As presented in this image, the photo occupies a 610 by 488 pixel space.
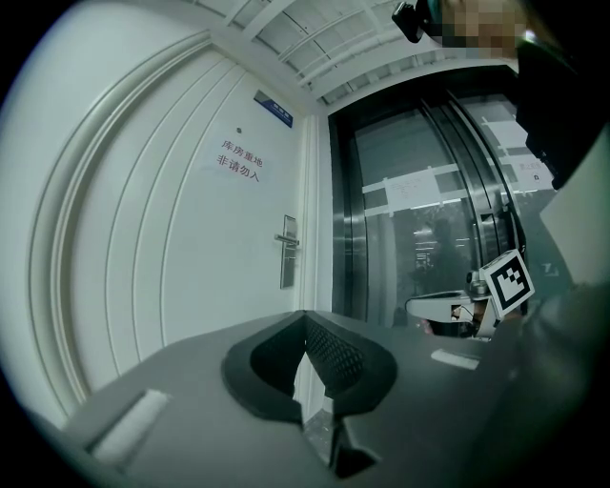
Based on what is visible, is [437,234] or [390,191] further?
[390,191]

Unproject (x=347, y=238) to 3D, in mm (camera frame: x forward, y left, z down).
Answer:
(900, -272, -11)

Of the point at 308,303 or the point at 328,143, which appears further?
the point at 328,143

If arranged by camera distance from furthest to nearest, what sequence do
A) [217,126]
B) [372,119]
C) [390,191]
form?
[372,119] > [390,191] > [217,126]

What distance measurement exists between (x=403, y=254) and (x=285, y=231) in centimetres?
66.5

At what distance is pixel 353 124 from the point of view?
1087 mm

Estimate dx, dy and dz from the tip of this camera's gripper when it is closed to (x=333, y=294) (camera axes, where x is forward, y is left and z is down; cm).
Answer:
(71.7, -16.1, 27.1)

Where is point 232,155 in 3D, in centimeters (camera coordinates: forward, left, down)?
(47.0, 27.9, -32.5)

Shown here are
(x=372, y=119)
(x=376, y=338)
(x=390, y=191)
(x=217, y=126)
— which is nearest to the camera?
(x=376, y=338)

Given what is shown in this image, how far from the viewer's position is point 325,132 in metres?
1.023

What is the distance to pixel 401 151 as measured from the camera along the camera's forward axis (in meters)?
0.791

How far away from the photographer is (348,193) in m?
0.969

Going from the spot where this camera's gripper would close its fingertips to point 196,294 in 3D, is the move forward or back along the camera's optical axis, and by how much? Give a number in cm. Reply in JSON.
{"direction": "forward", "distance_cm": 24.6}

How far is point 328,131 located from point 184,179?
1.217 metres

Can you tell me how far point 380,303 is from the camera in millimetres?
750

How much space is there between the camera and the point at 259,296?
0.518 m

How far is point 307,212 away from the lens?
72.3 cm

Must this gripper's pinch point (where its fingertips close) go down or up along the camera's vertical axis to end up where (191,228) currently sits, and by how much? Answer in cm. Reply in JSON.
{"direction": "up", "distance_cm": 9.0}

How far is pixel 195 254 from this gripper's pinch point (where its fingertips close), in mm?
423

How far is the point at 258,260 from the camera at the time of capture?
0.532m

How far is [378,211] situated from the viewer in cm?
86.0

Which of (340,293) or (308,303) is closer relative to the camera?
(308,303)

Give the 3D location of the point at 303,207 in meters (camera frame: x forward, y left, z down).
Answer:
(0.717, 0.007, -0.168)

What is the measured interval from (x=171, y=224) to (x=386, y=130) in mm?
1440

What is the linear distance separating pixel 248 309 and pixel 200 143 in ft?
2.030

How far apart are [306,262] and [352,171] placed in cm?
81.3

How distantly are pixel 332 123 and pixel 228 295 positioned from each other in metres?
1.524
